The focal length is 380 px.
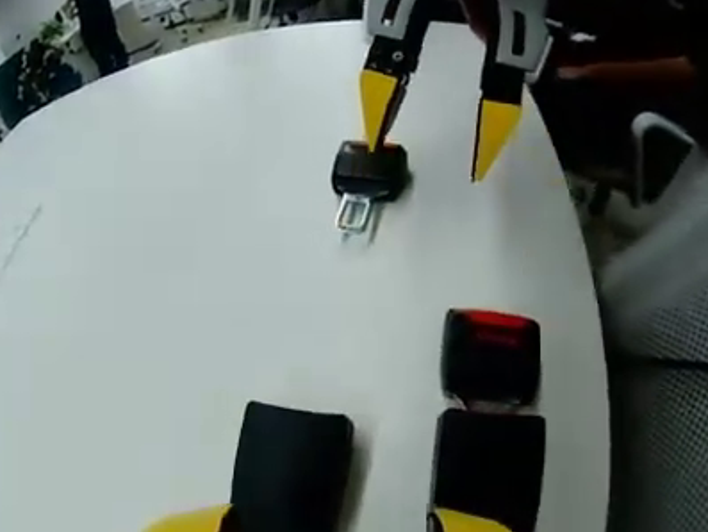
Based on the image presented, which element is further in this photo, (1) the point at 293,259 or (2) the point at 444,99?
(2) the point at 444,99

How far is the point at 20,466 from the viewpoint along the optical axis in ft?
0.548

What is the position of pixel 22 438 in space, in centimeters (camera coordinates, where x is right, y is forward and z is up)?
(-25.3, 18.1, -11.8)

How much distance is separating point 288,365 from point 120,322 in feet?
0.443

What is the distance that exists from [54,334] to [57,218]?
16.9cm

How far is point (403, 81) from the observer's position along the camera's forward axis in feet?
0.629

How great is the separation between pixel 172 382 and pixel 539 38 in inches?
11.23

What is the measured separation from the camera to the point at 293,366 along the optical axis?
201 millimetres

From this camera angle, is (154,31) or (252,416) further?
(154,31)

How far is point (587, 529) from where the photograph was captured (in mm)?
131

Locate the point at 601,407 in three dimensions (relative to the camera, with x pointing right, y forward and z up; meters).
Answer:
(0.142, 0.169, -0.072)

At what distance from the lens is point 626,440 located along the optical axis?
0.536 feet

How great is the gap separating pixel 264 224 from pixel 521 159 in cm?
21.6

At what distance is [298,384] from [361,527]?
0.083m

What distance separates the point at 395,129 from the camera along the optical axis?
1.063 feet

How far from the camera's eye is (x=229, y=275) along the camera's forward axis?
0.243 metres

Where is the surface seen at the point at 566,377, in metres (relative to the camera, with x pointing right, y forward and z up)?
(0.121, 0.182, -0.057)

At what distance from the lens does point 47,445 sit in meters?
0.178

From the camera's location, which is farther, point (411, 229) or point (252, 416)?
point (411, 229)

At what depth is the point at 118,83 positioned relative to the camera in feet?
1.862

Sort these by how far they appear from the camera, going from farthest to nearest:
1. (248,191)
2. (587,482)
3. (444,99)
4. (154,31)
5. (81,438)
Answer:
(154,31) → (444,99) → (248,191) → (81,438) → (587,482)

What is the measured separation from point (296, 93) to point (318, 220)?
0.205m

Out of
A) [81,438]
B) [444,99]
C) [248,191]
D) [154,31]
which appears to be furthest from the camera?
[154,31]
